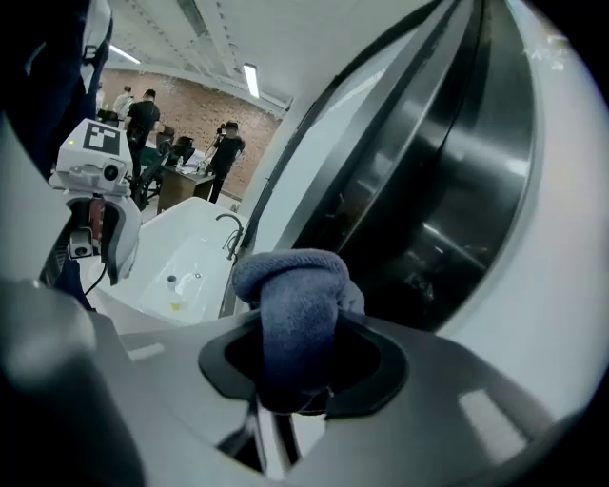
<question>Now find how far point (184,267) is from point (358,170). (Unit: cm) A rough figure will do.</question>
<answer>roughly 157 centimeters</answer>
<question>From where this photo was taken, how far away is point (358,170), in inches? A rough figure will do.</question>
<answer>roughly 5 inches</answer>
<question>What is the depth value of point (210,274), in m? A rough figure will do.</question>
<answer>roughly 1.21 meters</answer>
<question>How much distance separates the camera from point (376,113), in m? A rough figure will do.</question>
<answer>roughly 0.11 meters</answer>
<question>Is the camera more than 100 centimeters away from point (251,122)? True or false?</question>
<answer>true</answer>
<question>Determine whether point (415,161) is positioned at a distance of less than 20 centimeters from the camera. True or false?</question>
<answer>true</answer>
